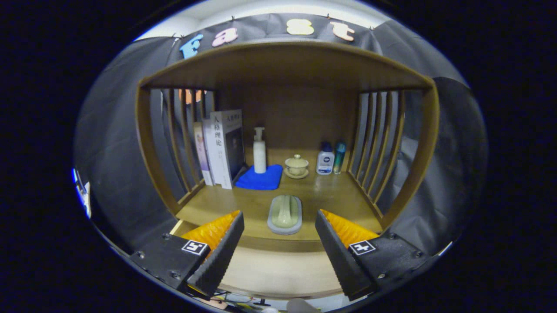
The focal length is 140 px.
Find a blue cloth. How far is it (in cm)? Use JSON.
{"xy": [252, 181], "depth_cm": 43.6}
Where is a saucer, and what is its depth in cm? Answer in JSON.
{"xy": [300, 176], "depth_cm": 47.9}
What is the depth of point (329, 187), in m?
0.434
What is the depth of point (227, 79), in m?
0.279
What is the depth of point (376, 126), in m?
0.303
